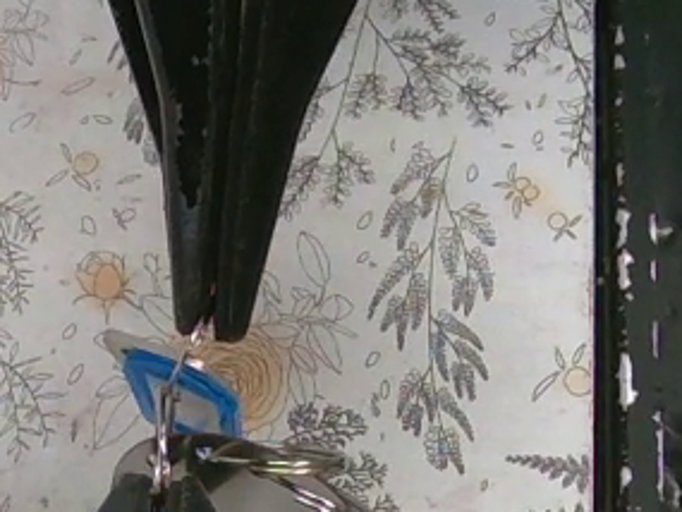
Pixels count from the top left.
Find the distance between the spot at [431, 369] and the camera.
Options: 0.279 metres | 0.072 metres | 0.142 metres | 0.550 metres
0.279 metres
The spot at [362, 218] — depth?
Options: 0.305 metres | 0.477 metres
0.305 metres
The spot at [199, 116] from the spot at [341, 17], distance?
Options: 0.021 metres | 0.080 metres | 0.041 metres
0.021 metres
How far into the scene is the spot at [192, 51], counting from the camera?
Options: 0.069 metres | 0.041 metres | 0.117 metres
0.117 metres
How far are the spot at [431, 369] and the spot at [362, 218] from each other?
Options: 0.192 metres | 0.103 metres | 0.056 metres
0.056 metres
How far away does the spot at [264, 128] sit from the point where this was shot?
Options: 0.058 metres | 0.013 metres | 0.123 metres | 0.028 metres
0.123 metres
